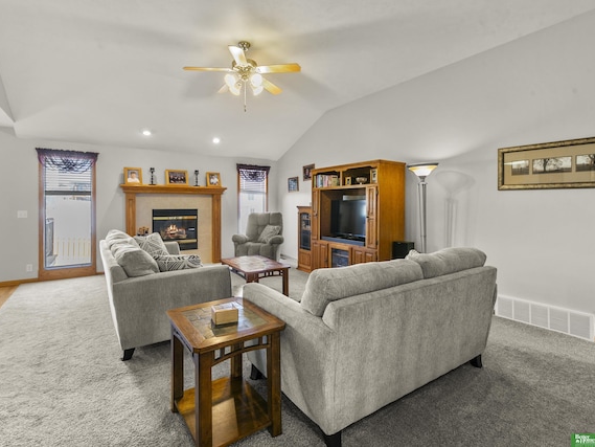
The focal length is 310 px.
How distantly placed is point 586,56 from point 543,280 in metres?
2.23

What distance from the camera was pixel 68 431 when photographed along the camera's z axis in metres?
1.69

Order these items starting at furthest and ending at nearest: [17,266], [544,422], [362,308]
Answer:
1. [17,266]
2. [544,422]
3. [362,308]

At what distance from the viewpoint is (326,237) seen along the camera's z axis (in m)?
5.53

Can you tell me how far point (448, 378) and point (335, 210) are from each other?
3.56 meters

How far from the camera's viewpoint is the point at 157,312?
2595 millimetres

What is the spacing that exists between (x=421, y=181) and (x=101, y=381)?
4.07 m

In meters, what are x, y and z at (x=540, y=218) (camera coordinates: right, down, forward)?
(2.58, -0.06, 3.39)

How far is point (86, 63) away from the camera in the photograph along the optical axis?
366cm

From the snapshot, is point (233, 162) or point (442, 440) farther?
point (233, 162)

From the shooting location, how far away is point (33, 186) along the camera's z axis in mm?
4975

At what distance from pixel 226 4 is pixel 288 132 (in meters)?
3.73

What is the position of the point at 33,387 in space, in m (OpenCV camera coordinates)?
(-1.85, 1.15, 2.10)

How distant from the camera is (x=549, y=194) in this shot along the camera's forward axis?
332 centimetres

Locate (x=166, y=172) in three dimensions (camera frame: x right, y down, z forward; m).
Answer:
(-2.67, -1.05, 6.19)

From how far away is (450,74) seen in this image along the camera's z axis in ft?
13.4

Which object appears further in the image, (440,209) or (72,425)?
(440,209)

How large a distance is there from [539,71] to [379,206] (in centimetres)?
222

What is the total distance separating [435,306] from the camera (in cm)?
195

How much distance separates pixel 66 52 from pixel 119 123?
165cm

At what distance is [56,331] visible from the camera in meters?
3.05

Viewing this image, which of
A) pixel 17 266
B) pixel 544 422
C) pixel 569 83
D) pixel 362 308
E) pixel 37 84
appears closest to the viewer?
pixel 362 308
